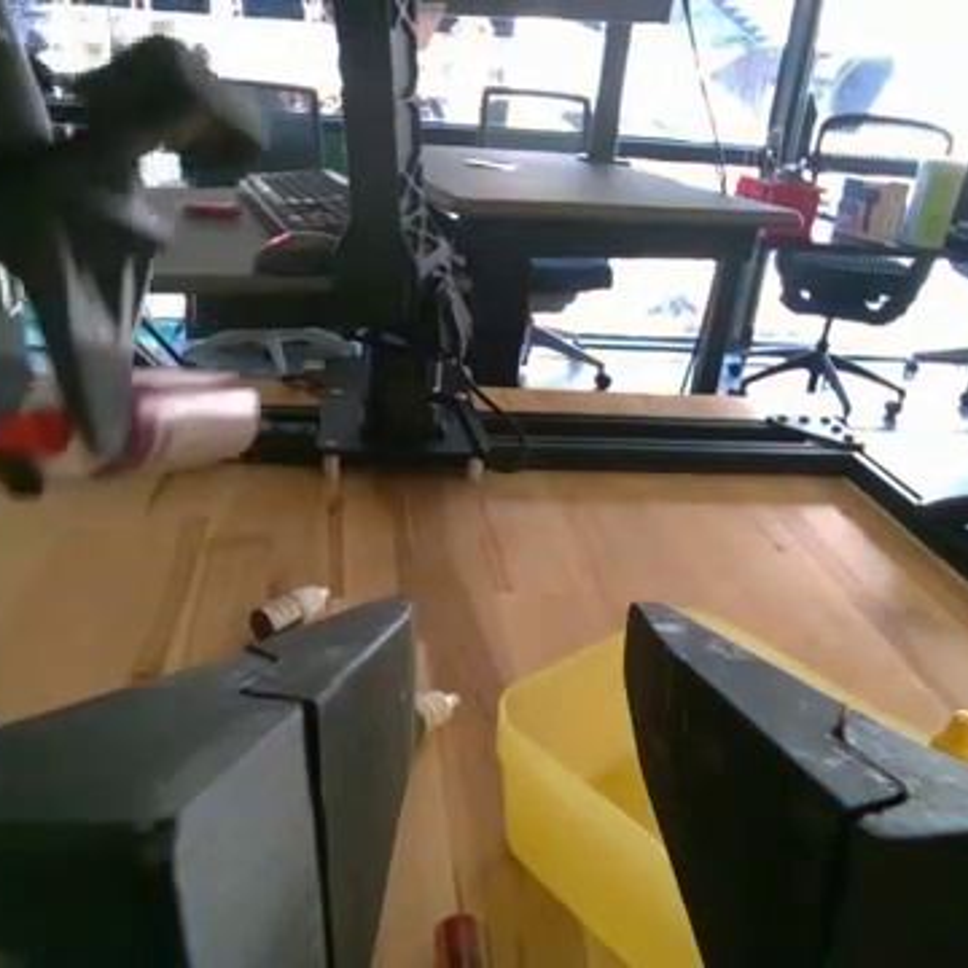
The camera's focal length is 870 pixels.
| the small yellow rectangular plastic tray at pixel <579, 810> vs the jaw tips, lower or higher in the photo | lower |
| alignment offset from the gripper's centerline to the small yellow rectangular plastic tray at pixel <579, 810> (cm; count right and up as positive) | 3.3, -15.0 |
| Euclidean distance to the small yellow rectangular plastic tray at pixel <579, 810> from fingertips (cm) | 20.9 |
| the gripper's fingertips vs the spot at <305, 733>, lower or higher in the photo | higher |
